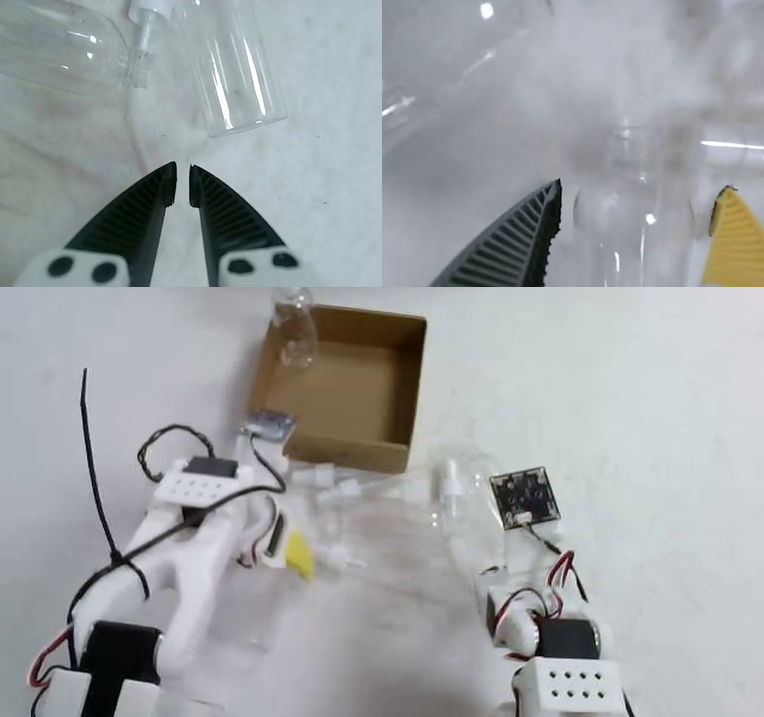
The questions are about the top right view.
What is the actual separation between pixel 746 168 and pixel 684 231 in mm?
39

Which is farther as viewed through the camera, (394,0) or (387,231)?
(387,231)

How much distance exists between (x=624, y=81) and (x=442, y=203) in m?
0.092

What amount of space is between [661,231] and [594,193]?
3.6cm

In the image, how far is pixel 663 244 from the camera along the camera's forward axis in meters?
0.144

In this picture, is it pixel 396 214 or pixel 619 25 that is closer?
pixel 619 25

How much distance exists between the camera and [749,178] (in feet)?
0.427

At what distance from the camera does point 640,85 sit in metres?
0.116

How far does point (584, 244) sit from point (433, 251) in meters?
0.069

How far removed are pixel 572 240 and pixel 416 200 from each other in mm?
69

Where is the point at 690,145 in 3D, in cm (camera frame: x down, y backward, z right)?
(0.1, -12.5, 4.7)

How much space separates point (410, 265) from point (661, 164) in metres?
0.124

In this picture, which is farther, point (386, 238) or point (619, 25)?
point (386, 238)

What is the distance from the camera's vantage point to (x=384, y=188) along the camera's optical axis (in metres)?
0.136

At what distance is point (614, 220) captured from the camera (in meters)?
0.139

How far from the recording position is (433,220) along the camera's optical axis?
14.1 centimetres

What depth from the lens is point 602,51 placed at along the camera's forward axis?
112 millimetres

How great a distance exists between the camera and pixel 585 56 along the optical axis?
0.371 ft

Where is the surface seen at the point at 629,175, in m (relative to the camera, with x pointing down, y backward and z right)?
(0.013, -0.131, 0.024)

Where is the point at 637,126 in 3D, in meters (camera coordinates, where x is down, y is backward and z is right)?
(-0.007, -0.123, 0.025)

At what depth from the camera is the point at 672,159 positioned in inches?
5.02
